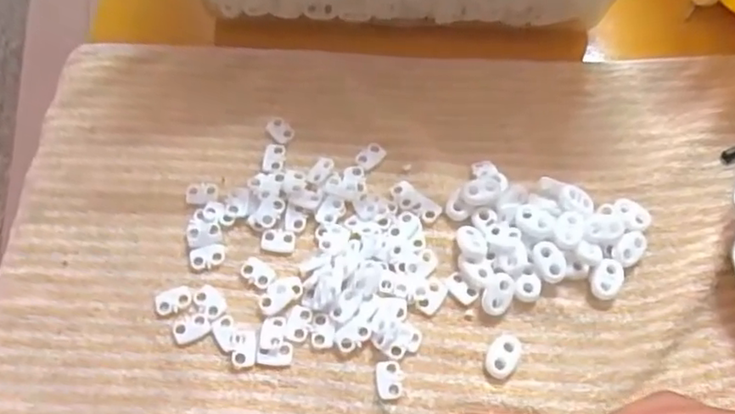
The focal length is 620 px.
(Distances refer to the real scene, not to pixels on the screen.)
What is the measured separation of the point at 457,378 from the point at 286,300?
97mm

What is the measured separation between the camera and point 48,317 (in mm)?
324

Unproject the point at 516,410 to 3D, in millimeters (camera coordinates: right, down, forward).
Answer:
(73, 100, 305)

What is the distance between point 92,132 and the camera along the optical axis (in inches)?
14.84

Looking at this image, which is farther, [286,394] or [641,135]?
[641,135]

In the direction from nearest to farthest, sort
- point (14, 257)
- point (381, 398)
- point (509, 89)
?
point (381, 398) → point (14, 257) → point (509, 89)

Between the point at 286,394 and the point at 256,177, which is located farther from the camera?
the point at 256,177

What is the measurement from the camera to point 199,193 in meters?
0.355

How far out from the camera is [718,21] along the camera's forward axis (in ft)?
1.370

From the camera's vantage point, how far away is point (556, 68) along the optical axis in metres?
0.390

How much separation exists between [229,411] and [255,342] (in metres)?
0.035

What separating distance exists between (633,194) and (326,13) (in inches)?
8.53

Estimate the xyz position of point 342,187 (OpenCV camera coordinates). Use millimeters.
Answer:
(-14, -11, 355)

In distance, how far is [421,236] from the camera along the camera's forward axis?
34.2 cm

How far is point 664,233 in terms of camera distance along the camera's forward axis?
0.347m

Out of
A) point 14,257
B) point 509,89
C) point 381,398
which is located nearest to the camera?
point 381,398

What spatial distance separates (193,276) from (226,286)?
0.73 inches

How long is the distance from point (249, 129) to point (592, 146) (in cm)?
20.8

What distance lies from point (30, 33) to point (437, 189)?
989 millimetres

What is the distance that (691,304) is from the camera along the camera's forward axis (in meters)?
0.324

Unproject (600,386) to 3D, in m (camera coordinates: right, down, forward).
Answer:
(0.117, 0.090, 0.312)

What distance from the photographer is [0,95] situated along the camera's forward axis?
102.2 cm

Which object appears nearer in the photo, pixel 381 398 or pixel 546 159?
pixel 381 398
